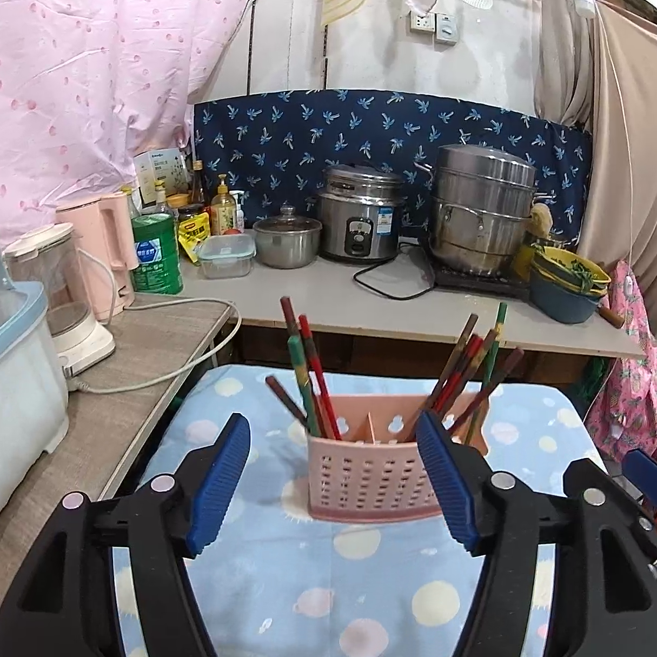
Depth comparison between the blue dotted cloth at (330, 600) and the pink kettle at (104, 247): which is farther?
The pink kettle is further away.

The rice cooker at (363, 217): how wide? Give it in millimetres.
I'd say 214mm.

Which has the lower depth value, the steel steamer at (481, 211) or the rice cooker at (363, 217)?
It's the steel steamer.

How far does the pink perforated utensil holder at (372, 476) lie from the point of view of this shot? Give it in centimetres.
The pink perforated utensil holder at (372, 476) sits about 28.8cm away.

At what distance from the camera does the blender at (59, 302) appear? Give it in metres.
I'd estimate 0.468m.

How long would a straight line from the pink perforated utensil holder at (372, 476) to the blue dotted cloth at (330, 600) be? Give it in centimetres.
The distance is about 14.4cm.

